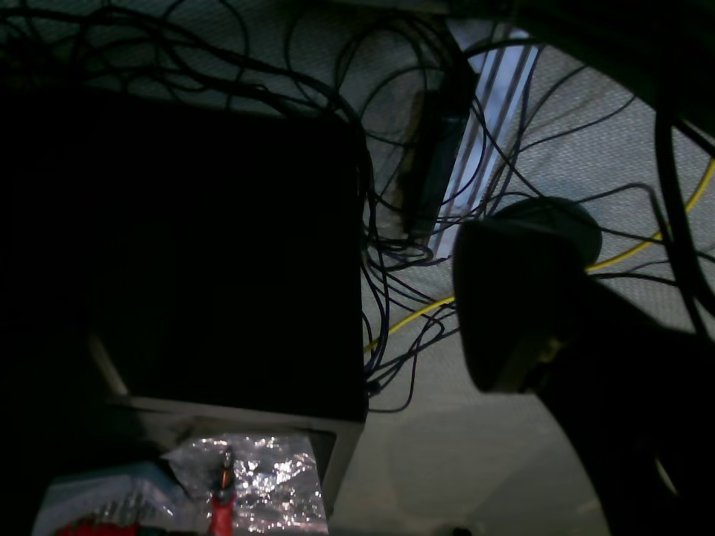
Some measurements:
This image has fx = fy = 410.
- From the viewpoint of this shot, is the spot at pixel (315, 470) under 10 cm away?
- No
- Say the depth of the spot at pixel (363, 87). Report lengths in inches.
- Approximately 21.2 in.
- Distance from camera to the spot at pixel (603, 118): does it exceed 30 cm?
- Yes
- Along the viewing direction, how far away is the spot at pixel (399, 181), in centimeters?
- About 61.9 cm.
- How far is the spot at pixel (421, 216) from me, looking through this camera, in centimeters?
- It's roughly 62.4 cm from the lens.
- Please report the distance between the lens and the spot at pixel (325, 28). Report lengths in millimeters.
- Depth: 499 mm.
